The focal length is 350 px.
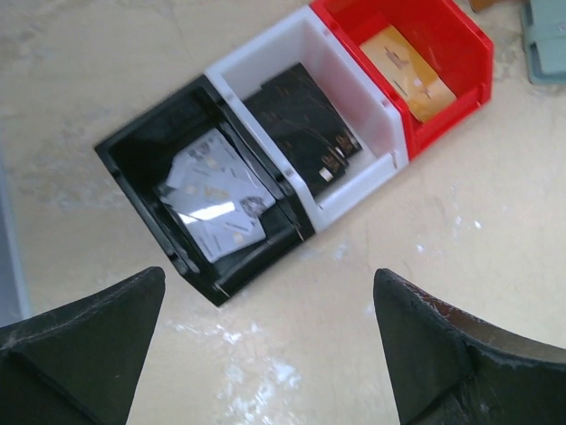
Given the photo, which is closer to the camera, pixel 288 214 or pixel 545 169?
pixel 288 214

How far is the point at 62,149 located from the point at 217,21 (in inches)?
9.19

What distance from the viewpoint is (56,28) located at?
421 millimetres

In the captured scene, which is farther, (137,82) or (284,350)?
(137,82)

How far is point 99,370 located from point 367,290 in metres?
0.310

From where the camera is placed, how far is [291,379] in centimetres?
35.4

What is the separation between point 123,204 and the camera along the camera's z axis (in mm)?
384

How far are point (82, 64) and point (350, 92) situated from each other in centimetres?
31.2

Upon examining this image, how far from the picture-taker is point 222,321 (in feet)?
1.192

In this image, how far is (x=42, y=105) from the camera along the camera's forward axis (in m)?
0.403

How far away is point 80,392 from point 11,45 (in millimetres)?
486

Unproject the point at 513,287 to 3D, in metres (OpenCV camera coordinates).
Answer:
(0.250, 0.081, 0.372)

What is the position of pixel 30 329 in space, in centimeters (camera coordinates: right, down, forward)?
(-5.8, 2.7, 8.1)

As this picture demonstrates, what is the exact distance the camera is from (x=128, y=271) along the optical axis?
1.219ft

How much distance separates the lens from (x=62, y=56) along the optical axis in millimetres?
415

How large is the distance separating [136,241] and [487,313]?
1.255 ft

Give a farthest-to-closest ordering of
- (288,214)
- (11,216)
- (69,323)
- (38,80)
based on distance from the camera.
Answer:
(38,80) > (11,216) > (288,214) > (69,323)

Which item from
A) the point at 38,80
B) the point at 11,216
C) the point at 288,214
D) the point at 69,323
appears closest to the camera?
the point at 69,323

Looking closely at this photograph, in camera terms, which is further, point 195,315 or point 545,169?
point 545,169

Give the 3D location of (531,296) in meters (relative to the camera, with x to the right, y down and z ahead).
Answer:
(0.268, 0.091, 0.371)

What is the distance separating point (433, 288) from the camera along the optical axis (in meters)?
0.371

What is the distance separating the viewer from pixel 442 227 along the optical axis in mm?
383

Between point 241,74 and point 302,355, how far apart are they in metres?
0.289
